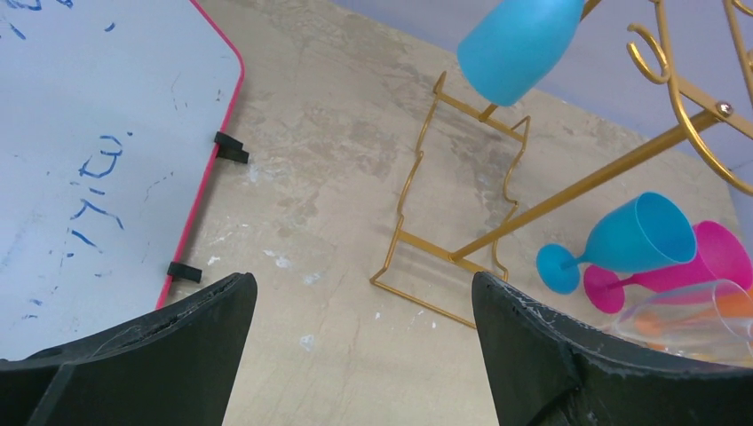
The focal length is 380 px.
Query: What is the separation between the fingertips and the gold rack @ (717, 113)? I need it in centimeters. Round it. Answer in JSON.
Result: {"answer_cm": 21}
